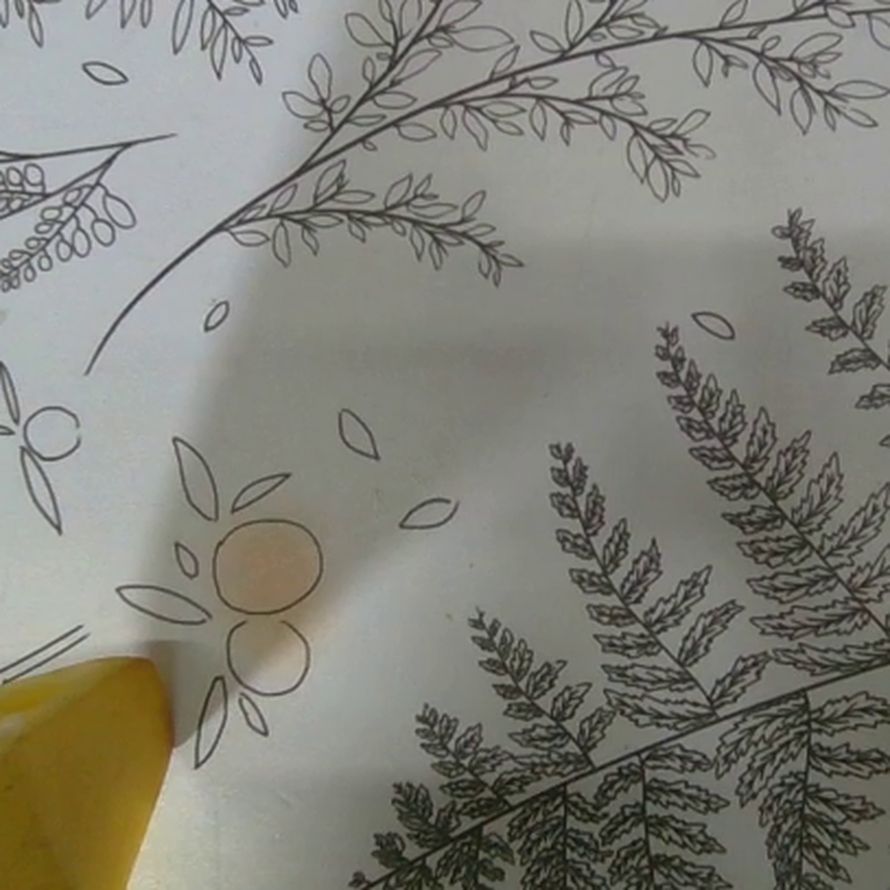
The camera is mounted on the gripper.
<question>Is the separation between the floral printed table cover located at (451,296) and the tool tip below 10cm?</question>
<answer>Yes</answer>
